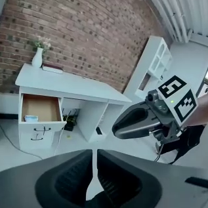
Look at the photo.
> Identify whichever of the surface at (76, 59) and the drawer at (40, 107) lies farther from the camera.
Options: the drawer at (40, 107) | the surface at (76, 59)
the surface at (76, 59)
> Camera-to-surface at (101, 177) range?
Options: 0.16 meters | 0.09 meters | 0.28 meters
0.09 meters
> Need depth of the surface at (115, 94) from the camera.
Options: 1.36 meters | 2.45 meters
1.36 meters
> How much more distant from the viewpoint is the surface at (146, 66) than the surface at (126, 134)?
Options: 0.94 meters | 1.64 meters | 0.31 meters | 0.54 meters
1.64 meters
> how about the surface at (129, 12), is it farther than 0.6 meters from the camera
Options: No | Yes
Yes
> Looking at this photo, what's the depth of the surface at (110, 13)?
Options: 1.14 meters | 2.19 meters
1.14 meters
